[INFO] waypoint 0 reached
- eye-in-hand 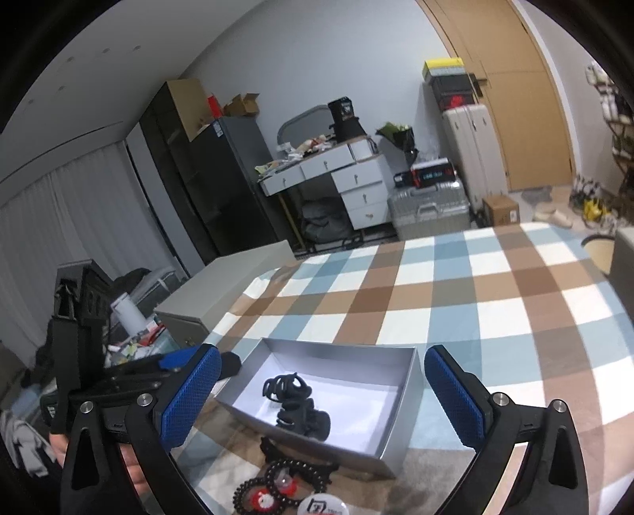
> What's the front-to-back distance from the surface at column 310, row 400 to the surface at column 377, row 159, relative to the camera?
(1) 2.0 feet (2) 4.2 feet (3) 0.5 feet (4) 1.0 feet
2
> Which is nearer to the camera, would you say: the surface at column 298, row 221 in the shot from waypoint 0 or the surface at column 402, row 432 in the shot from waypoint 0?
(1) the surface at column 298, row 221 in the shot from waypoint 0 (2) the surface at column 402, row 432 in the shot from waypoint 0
2
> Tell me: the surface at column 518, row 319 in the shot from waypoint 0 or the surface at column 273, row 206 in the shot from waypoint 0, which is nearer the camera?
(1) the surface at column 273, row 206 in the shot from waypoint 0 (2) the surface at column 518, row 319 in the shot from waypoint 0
2
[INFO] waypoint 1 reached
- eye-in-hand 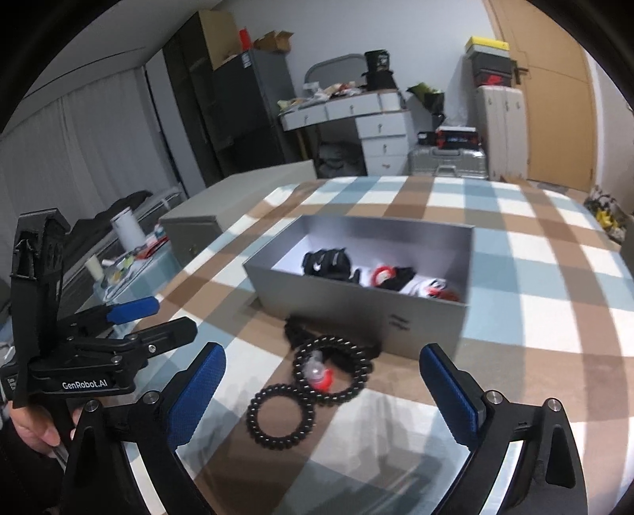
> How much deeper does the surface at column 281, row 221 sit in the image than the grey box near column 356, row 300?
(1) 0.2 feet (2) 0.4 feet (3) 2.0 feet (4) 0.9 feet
4
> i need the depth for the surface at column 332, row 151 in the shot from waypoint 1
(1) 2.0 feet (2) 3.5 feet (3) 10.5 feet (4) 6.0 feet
4
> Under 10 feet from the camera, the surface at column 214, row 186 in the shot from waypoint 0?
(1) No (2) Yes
2
